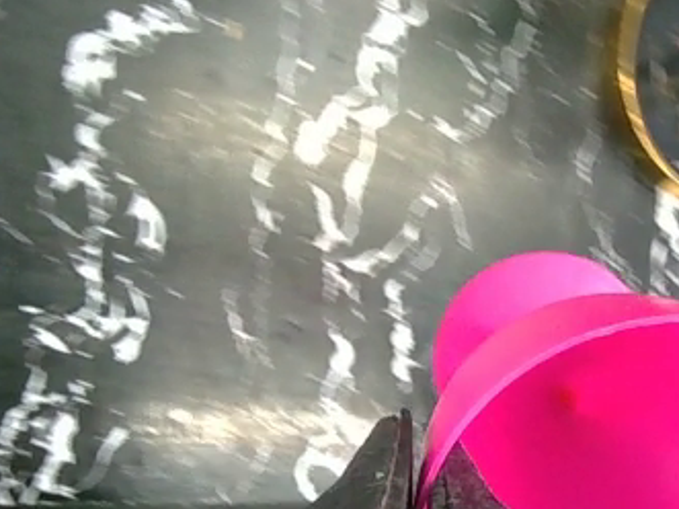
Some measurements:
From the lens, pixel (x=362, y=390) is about 42.1 centimetres away.
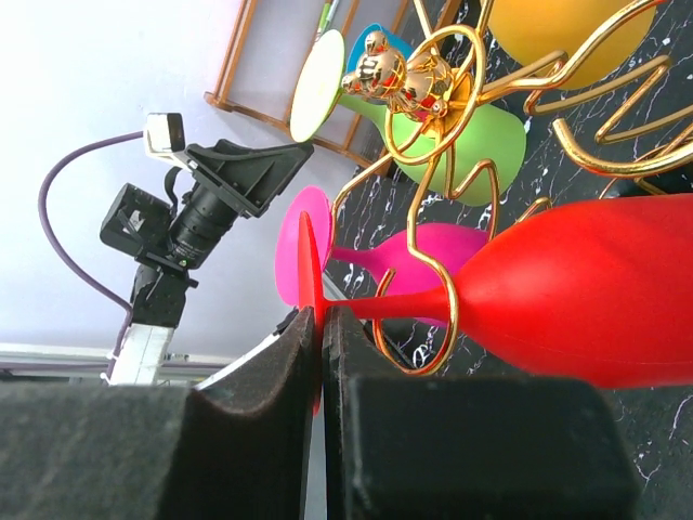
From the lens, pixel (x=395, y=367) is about 9.0 centimetres away.
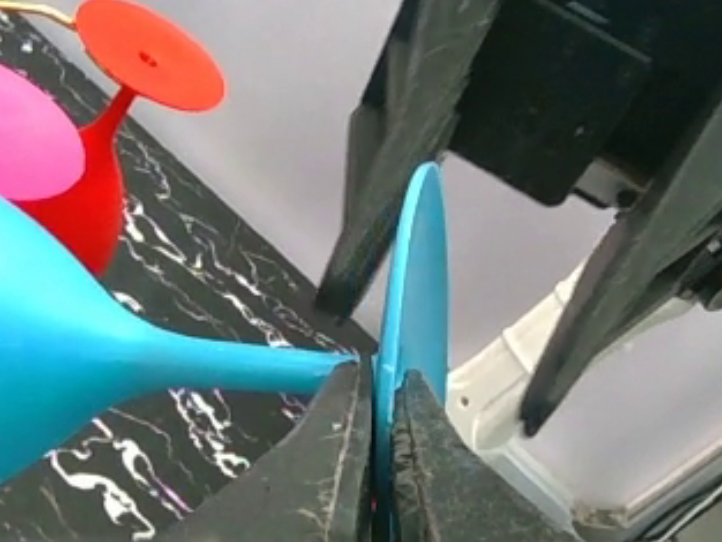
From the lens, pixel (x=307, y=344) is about 87.1 centimetres away.
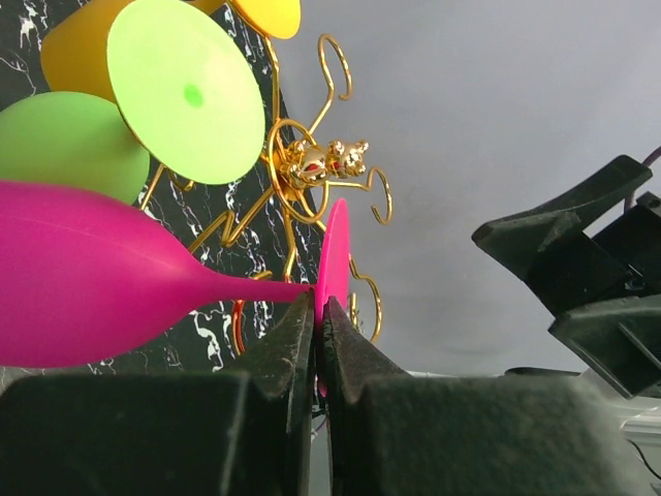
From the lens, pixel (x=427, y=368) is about 86.8 centimetres away.
